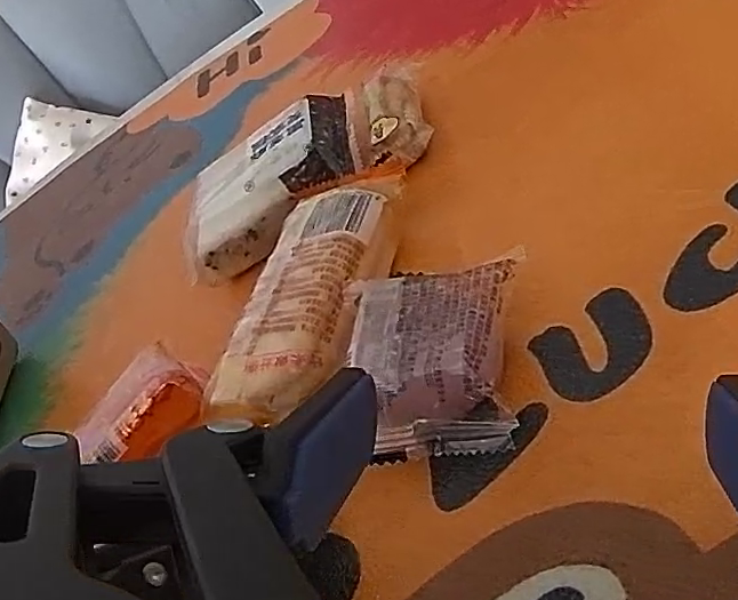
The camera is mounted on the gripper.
distance from camera to the purple packet located at (x=442, y=344): 7.9 inches
camera depth of pixel (x=642, y=98): 10.1 inches
pixel (x=632, y=58) camera distance: 10.7 inches
direct distance the purple packet located at (x=442, y=344)–pixel (x=638, y=418): 1.9 inches
d(pixel (x=632, y=58), pixel (x=11, y=86)): 33.2 inches
depth at pixel (x=145, y=23): 37.5 inches
